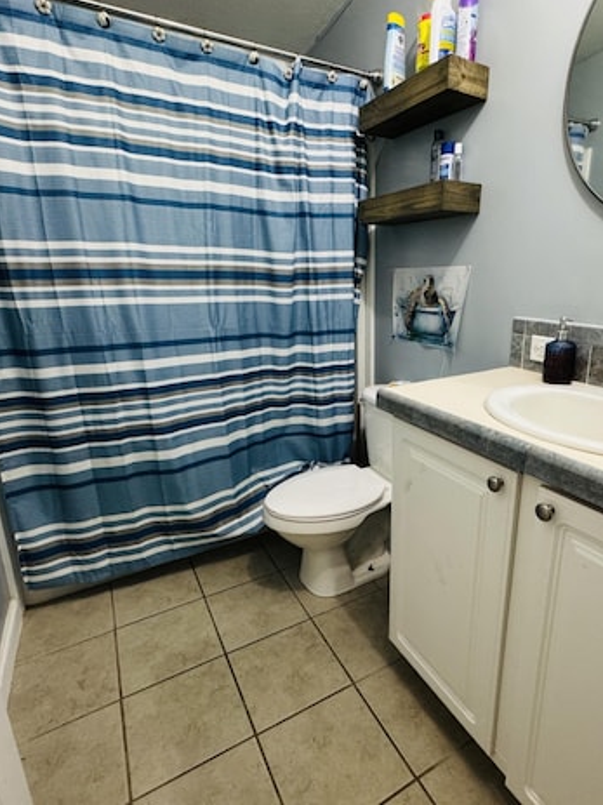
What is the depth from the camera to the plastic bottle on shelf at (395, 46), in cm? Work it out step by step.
Opposite edges: (396, 11), (392, 88)
Real size across the view: about 26.4 cm
Size in pixels = sqrt((396 - 392)^2 + (88 - 11)^2) = 77 px
Focal length: about 440 px
Distance from the camera = focal length * real size / size in pixels = 440 * 26.4 / 77 = 150.9 cm
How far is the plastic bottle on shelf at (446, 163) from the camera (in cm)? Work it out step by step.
Opposite edges: (447, 140), (445, 181)
Real size across the view: about 13.2 cm
Size in pixels = sqrt((447 - 445)^2 + (181 - 140)^2) = 41 px
Distance from the camera = focal length * real size / size in pixels = 440 * 13.2 / 41 = 141.7 cm
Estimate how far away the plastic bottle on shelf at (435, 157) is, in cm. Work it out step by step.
Opposite edges: (439, 128), (431, 181)
Real size across the view: about 18.2 cm
Size in pixels = sqrt((439 - 431)^2 + (181 - 128)^2) = 54 px
Distance from the camera = focal length * real size / size in pixels = 440 * 18.2 / 54 = 148.3 cm
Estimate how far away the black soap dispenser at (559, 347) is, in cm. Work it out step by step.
Opposite edges: (564, 318), (557, 384)
Real size across the view: about 17.9 cm
Size in pixels = sqrt((564 - 557)^2 + (384 - 318)^2) = 66 px
Distance from the camera = focal length * real size / size in pixels = 440 * 17.9 / 66 = 119.3 cm
